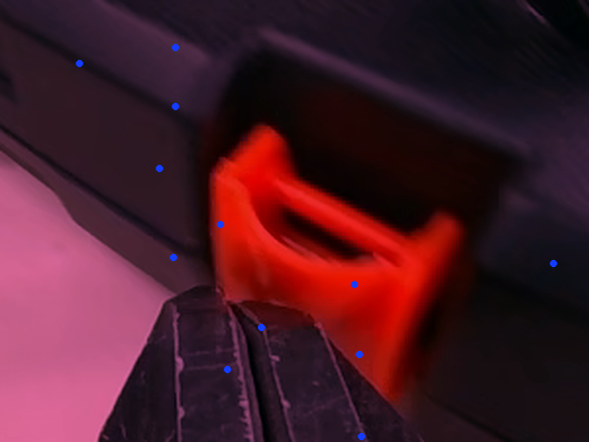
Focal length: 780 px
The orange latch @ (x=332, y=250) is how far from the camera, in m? 0.101
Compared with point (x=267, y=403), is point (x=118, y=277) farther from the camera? Yes.
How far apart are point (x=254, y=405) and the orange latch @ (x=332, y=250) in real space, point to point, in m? 0.033
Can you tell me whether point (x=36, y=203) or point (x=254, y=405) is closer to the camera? point (x=254, y=405)
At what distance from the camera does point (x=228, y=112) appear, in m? 0.101
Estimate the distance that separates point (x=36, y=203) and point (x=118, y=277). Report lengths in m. 0.029
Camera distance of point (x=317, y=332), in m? 0.090
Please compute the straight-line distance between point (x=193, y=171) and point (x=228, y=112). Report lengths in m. 0.009
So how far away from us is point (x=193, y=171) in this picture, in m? 0.104
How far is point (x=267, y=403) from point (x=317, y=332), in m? 0.018
